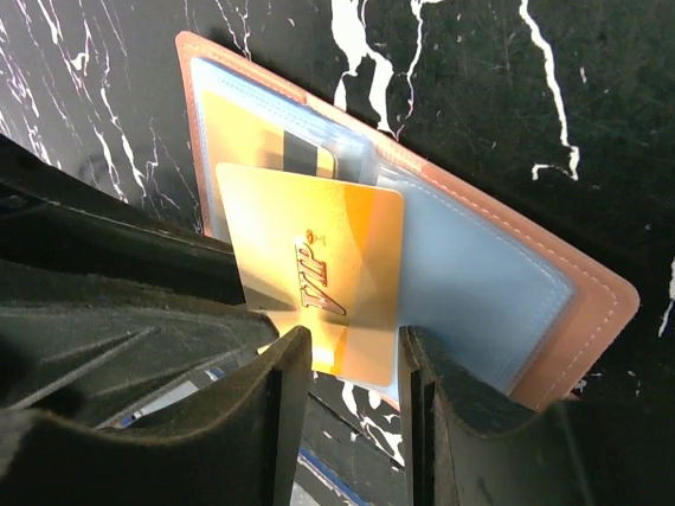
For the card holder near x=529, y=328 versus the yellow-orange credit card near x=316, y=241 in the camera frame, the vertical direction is down.
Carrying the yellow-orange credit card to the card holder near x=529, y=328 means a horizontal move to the right in the frame.
